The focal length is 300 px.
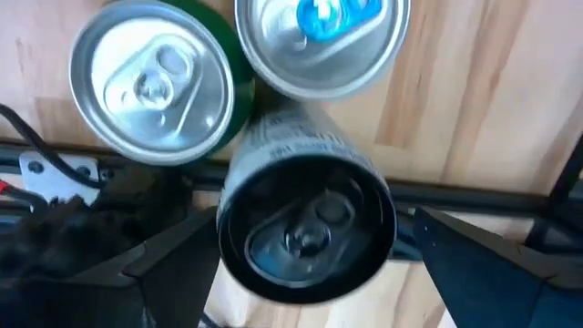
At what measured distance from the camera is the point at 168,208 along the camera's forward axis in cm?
20.3

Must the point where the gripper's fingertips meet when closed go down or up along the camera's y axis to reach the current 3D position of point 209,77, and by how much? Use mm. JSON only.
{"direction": "up", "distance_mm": 49}

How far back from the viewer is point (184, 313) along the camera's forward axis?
0.250 ft

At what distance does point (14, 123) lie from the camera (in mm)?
208

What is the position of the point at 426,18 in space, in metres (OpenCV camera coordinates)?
(0.096, -0.108, 0.212)

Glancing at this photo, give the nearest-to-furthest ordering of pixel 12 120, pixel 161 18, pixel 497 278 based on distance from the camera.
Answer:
pixel 497 278 < pixel 161 18 < pixel 12 120

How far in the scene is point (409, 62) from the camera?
22.3 centimetres

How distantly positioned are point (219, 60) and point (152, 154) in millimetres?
43

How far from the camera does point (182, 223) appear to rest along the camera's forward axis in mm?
88

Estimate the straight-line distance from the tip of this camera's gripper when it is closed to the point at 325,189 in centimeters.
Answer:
2.1

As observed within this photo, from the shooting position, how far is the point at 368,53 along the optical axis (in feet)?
0.299

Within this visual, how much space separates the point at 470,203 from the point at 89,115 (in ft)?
0.933

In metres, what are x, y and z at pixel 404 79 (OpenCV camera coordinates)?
(0.086, -0.068, 0.228)

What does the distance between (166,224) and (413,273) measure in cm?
25.0

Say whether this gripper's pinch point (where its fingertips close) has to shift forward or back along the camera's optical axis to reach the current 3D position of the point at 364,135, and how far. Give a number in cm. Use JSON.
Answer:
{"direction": "forward", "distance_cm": 13.3}

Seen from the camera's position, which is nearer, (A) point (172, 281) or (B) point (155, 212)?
(A) point (172, 281)

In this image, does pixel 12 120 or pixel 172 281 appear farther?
pixel 12 120

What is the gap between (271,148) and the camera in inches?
3.65

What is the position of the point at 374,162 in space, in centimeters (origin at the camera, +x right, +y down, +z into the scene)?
(6.9, -0.4, 25.3)

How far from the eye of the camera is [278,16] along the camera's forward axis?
85 millimetres

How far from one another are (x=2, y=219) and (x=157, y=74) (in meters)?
0.226

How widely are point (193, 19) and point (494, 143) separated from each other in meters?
0.265

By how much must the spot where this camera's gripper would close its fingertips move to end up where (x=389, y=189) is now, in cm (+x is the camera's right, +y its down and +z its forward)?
(7.1, 0.0, 14.1)

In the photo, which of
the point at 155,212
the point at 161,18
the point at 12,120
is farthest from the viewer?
the point at 12,120

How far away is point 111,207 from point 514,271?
18.9 cm

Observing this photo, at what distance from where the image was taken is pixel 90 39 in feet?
0.314
